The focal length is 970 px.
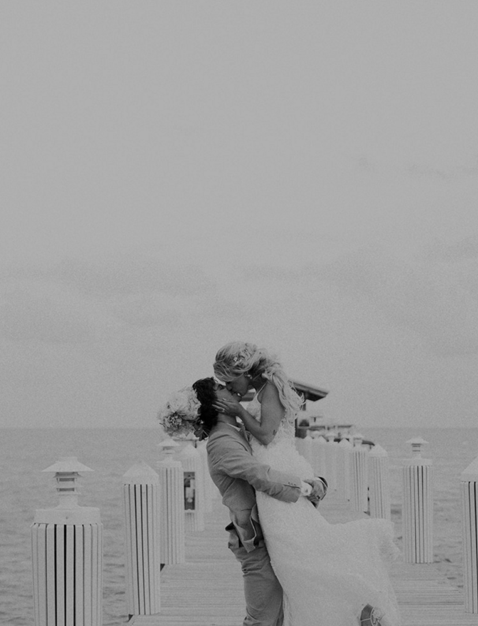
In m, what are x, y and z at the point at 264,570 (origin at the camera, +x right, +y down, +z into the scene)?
(0.13, 1.34, 5.01)

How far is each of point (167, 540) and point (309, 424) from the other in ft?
61.5

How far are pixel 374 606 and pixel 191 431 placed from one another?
4.25ft

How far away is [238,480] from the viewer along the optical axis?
5.01m

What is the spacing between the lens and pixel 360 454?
605 inches

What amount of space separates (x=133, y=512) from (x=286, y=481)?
3639 mm

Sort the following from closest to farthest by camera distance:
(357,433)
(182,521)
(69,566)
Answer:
(69,566)
(182,521)
(357,433)

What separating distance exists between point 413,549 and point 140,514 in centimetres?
426

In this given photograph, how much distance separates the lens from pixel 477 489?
7.91 m

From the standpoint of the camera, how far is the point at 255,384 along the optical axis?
5092 millimetres

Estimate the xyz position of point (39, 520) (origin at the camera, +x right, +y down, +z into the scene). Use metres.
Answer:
(-0.99, 1.03, 4.76)

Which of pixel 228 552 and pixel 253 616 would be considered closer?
pixel 253 616

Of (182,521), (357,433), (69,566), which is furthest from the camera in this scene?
(357,433)

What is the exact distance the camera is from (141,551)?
823cm

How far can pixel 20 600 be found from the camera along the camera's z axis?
58.7ft

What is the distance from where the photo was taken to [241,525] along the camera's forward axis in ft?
16.4

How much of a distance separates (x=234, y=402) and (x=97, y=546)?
3.27ft

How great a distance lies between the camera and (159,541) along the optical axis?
866 centimetres

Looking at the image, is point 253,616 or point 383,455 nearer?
point 253,616

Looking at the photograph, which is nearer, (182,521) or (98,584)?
(98,584)

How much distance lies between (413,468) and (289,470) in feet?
20.5

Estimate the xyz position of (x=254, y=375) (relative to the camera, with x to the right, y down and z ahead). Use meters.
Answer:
(0.08, 0.33, 4.99)

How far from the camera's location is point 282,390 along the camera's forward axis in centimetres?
499
